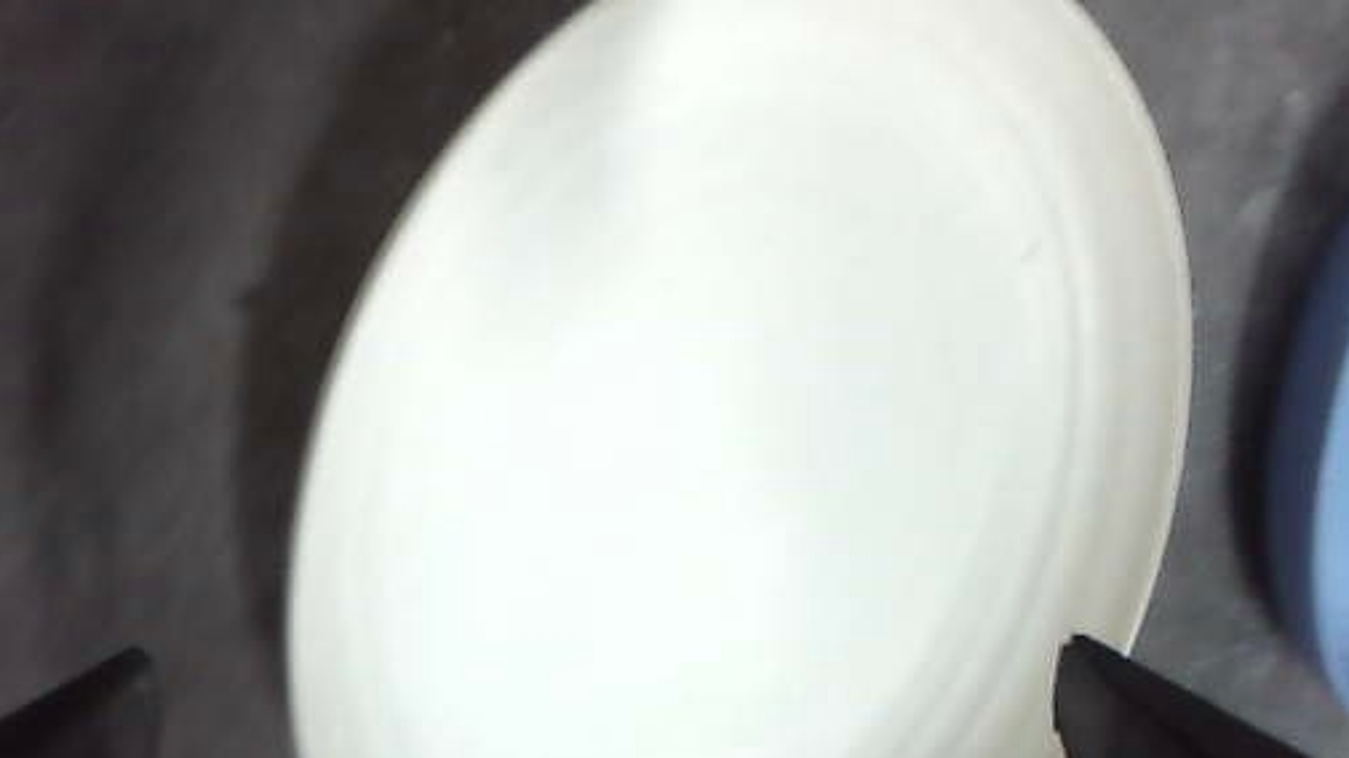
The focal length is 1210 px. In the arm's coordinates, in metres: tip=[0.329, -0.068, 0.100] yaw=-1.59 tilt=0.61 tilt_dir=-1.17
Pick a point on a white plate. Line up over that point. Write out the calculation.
White plate: at (743, 468)
Going straight down, the gripper lands at: (377, 540)
Error right in the image ≈ 0.080 m
Error up in the image ≈ 0.000 m
Image right, in the arm's axes = (cos(yaw), sin(yaw)) = (cos(-1.59), sin(-1.59)) = (-0.019, -1.000)
Image up, in the arm's axes = (-sin(yaw), cos(yaw)) = (1.000, -0.019)
Move = error right × image right + error up × image up = 0.080 × (-0.019, -1.000) + 0.000 × (1.000, -0.019) = (-0.002, -0.080) m
Goal = tip + move = (0.329, -0.068) + (-0.002, -0.080) = (0.327, -0.148) m
Distance to move = √((-0.002)² + (-0.080)²) = 0.080 m
Lined up before the move (within 0.02 m)? 0.080 ≥ 0.02, so no
